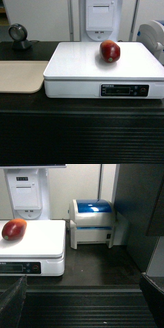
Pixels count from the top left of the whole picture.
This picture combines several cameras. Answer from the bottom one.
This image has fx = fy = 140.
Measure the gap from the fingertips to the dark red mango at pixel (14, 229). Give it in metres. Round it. The fingertips are 0.36 metres from the dark red mango at pixel (14, 229).
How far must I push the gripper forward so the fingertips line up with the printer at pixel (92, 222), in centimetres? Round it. Roughly 41 centimetres.
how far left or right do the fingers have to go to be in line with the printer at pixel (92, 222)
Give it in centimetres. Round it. Should be 7 centimetres right.
